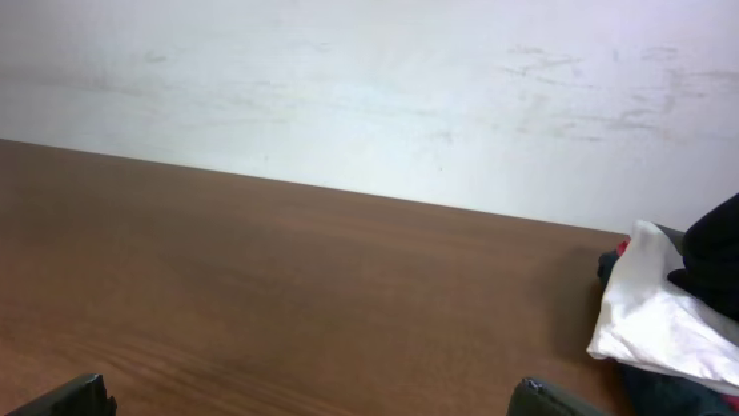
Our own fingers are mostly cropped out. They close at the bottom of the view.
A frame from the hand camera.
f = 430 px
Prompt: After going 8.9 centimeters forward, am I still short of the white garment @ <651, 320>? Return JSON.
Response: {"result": true}

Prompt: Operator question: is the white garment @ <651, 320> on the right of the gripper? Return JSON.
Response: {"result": true}

